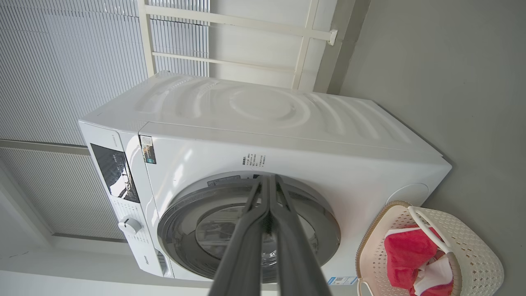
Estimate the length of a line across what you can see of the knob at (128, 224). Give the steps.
True span ≈ 5.2 cm
Opposite edges: (122, 218), (136, 233)
Apparent span = √((136 − 122)² + (233 − 218)²) = 21 px
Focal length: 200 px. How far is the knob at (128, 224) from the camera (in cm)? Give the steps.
Depth = focal length × true span ÷ apparent span = 200 × 5.2 ÷ 21 = 49.5 cm
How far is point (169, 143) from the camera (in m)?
0.390
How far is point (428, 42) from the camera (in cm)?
53.2
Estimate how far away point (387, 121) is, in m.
0.575
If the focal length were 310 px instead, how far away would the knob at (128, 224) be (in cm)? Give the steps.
Depth = focal length × true span ÷ apparent span = 310 × 5.2 ÷ 21 = 76.8 cm
